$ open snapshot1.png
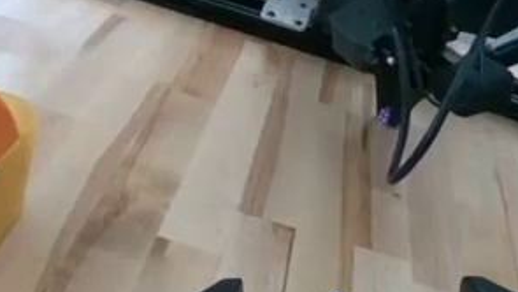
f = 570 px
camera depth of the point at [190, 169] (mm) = 427
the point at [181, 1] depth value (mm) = 630
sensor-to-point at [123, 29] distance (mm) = 573
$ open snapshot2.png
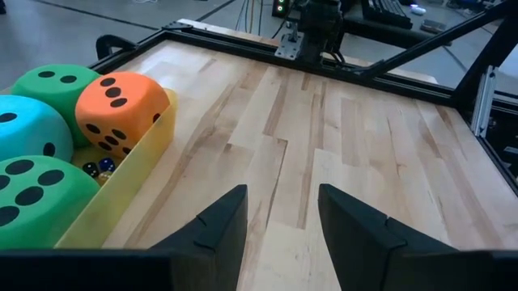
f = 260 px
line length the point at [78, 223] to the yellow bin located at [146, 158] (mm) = 113
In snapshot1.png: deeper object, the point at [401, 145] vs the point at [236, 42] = point at [236, 42]
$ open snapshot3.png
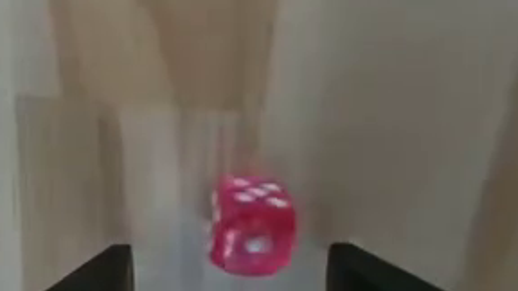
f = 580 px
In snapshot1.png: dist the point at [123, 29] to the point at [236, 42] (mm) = 113
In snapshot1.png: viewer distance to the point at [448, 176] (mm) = 502
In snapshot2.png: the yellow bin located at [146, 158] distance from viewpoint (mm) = 305
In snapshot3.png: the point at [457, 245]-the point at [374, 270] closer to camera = point at [374, 270]
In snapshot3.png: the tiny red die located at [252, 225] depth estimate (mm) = 106
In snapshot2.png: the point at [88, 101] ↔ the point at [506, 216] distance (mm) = 559
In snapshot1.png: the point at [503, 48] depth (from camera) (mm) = 598
